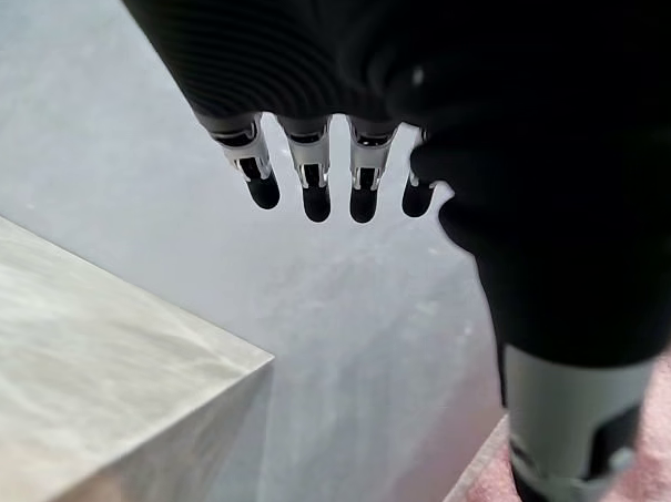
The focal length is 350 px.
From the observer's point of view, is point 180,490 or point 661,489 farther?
point 661,489

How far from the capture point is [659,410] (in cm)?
23.8

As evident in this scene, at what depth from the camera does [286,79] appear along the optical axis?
0.077 metres

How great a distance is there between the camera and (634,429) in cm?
6.4

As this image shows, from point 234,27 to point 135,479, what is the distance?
0.116 metres

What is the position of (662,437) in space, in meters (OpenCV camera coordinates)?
(0.234, 0.133, 0.233)

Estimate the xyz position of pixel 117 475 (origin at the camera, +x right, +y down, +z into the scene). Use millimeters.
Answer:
(-54, 56, 85)

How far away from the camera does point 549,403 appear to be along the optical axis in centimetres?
6.0

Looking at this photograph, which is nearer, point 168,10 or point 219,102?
point 168,10

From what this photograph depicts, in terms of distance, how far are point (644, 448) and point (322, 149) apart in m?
0.305

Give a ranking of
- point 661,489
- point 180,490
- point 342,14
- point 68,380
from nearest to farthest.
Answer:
point 342,14 → point 68,380 → point 180,490 → point 661,489

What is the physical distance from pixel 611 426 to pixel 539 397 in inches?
0.50

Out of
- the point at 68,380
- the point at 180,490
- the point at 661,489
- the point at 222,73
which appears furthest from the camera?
the point at 661,489

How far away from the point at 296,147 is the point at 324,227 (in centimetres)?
19.4

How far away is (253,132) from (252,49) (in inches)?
2.12

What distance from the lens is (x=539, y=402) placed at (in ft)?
0.199

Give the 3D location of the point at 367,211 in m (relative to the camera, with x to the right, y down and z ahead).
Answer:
(0.018, -0.022, 0.191)

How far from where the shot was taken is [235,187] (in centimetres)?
34.7

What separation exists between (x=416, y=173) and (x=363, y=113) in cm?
2.6

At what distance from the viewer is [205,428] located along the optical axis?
160 mm

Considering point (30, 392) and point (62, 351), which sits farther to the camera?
point (62, 351)

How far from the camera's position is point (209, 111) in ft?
0.312

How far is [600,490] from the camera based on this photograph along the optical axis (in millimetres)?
69
